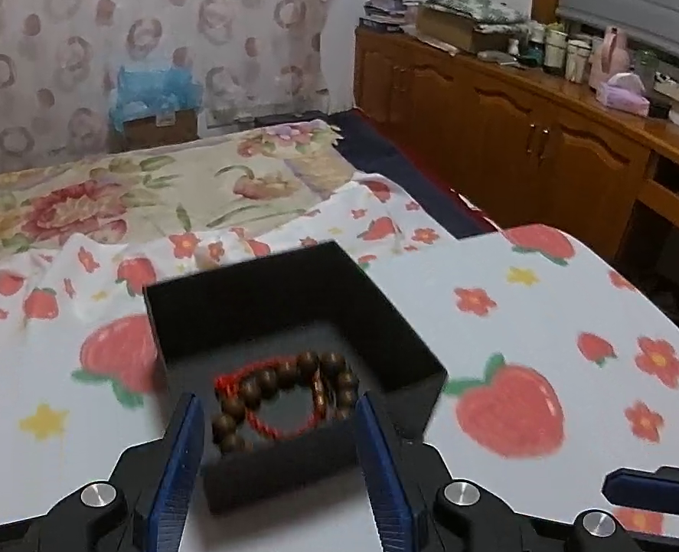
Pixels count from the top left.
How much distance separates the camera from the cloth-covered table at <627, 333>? 34.5 cm.
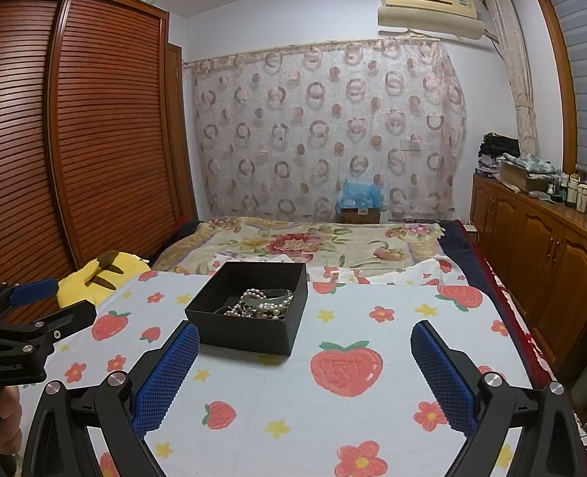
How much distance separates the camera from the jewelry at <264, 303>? 33.5 cm.
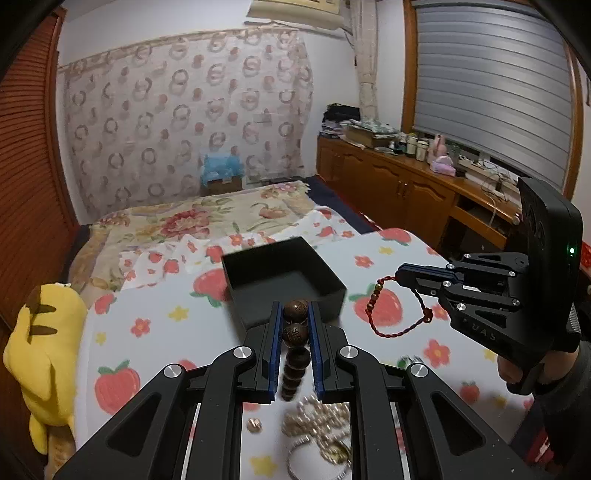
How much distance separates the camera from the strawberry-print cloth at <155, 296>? 31.0 cm.
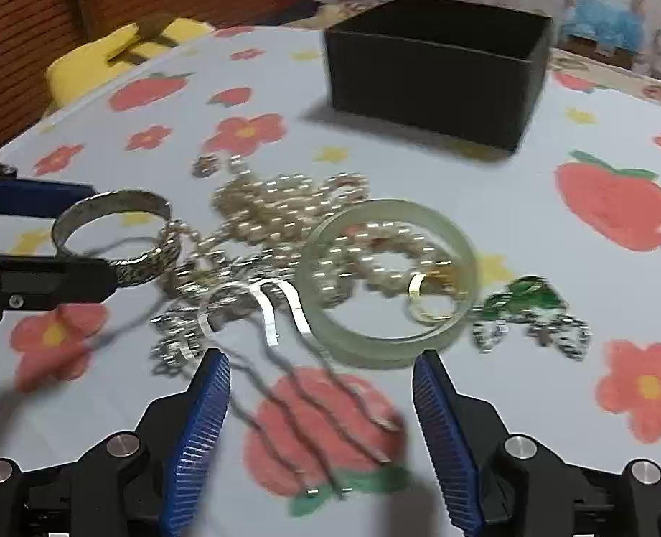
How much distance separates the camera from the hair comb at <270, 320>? 16.7 cm.
